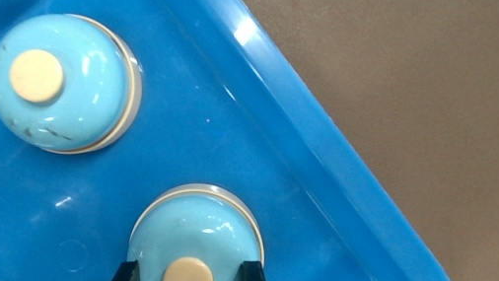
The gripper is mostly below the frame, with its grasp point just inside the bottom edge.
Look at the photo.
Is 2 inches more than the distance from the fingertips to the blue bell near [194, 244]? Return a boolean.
true
